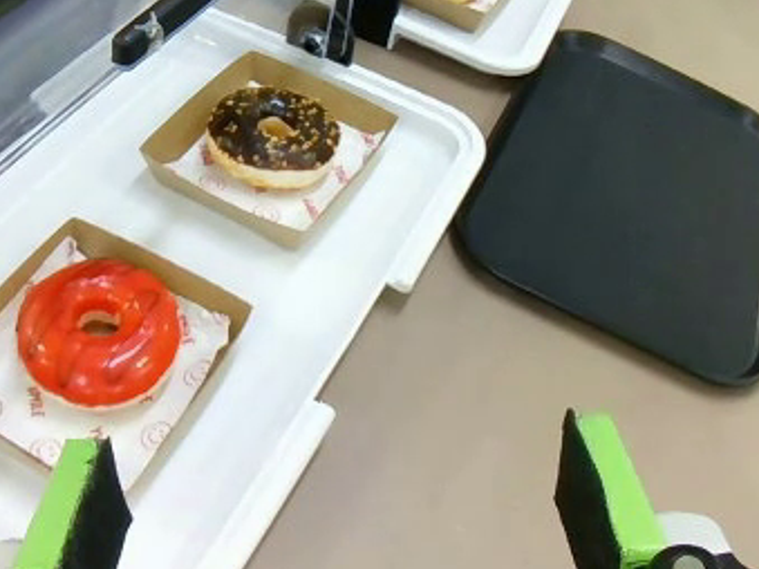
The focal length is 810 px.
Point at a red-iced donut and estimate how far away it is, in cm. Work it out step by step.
Pixel: (101, 332)
Edges: (19, 334), (180, 334)
Apparent span = 180 - 19 = 161 px
Actual span ≈ 9.0 cm
Distance = focal length * actual span / apparent span = 810 * 9.0 / 161 = 45.3 cm
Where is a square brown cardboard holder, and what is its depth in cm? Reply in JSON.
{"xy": [171, 142], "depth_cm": 56.0}
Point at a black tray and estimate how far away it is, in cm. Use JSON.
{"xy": [628, 200], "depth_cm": 60.0}
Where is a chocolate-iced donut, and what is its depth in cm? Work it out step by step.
Pixel: (269, 137)
Edges: (208, 122), (334, 153)
Apparent span = sqrt((334 - 208)^2 + (153 - 122)^2) = 130 px
Actual span ≈ 9.0 cm
Distance = focal length * actual span / apparent span = 810 * 9.0 / 130 = 56.1 cm
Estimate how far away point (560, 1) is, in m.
0.75
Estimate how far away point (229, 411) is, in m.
0.44
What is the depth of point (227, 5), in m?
0.70
